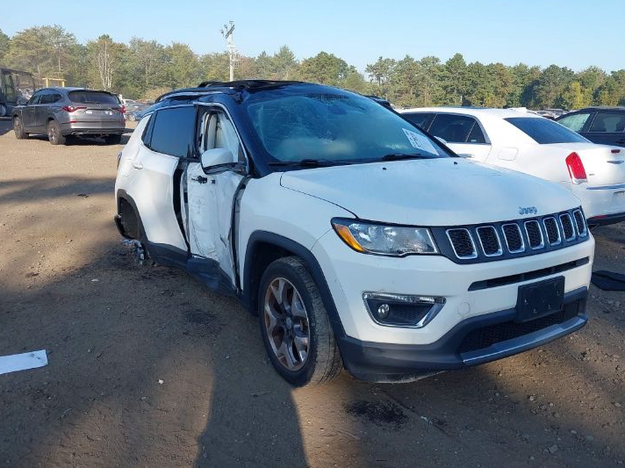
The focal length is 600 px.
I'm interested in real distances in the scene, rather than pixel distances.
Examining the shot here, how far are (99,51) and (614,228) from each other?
81.4 m

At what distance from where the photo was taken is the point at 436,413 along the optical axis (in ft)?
11.1

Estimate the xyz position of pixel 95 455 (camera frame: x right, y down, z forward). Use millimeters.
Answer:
(-1086, 1106, 3012)

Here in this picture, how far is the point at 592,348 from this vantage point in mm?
4231

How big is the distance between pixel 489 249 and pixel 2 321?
373cm

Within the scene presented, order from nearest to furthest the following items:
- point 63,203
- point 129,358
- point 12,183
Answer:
point 129,358
point 63,203
point 12,183

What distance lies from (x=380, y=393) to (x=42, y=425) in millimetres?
1901

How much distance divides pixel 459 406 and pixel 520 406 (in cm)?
36

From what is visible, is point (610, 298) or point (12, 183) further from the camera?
point (12, 183)

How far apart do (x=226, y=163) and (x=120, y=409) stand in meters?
1.62

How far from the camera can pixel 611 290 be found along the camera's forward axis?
5501 mm

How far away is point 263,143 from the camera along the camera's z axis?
397cm

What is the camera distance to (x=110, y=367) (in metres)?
3.92

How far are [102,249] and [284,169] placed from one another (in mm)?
3714

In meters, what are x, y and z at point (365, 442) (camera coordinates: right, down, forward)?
(0.28, 1.09, 3.11)

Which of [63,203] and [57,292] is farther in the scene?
[63,203]

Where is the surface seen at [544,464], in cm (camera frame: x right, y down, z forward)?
(114, 114, 291)

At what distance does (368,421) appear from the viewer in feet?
10.8

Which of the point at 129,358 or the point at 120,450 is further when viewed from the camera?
the point at 129,358

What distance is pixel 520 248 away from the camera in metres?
3.13

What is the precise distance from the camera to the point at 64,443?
3.10 meters

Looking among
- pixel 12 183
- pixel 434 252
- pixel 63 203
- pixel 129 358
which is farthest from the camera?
pixel 12 183

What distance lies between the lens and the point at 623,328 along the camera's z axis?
460cm
